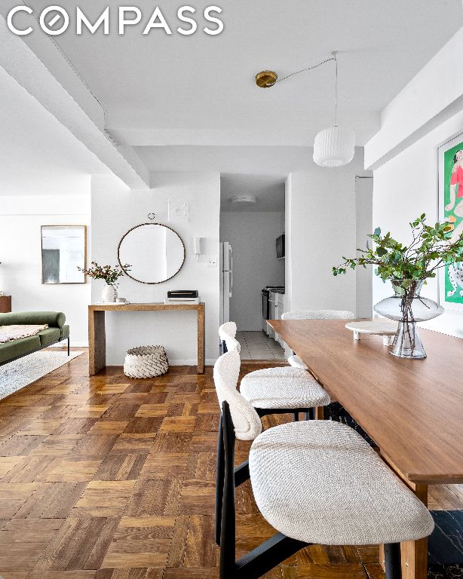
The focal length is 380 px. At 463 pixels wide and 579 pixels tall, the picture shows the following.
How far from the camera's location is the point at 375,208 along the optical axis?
3430 millimetres

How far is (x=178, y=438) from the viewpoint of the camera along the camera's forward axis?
260 centimetres

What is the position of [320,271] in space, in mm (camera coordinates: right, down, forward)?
(1123, -223, 4746)

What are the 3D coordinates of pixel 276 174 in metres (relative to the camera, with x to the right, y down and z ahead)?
(0.57, -1.47, 4.83)

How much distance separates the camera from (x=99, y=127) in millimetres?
2809

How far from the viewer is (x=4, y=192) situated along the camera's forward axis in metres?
5.82

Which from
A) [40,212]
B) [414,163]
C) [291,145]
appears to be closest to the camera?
[414,163]

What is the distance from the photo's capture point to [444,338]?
2074 mm

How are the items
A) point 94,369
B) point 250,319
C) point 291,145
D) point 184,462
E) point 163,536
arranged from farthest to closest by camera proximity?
point 250,319
point 94,369
point 291,145
point 184,462
point 163,536

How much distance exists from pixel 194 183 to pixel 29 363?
3.10 metres

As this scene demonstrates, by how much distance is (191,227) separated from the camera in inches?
186

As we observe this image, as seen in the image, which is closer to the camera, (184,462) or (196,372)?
(184,462)

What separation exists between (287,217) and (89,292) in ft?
11.2

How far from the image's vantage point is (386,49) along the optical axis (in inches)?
83.0

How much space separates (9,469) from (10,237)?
487 centimetres

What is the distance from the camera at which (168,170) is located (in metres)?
4.65

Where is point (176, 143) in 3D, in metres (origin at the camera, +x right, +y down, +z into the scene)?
(-0.47, -1.25, 3.24)

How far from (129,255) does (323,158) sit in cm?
299

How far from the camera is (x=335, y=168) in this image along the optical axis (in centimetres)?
461

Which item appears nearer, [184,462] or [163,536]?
[163,536]

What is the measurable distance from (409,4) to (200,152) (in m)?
2.59

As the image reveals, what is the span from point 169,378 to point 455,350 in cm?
303

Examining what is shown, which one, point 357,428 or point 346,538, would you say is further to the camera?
point 357,428
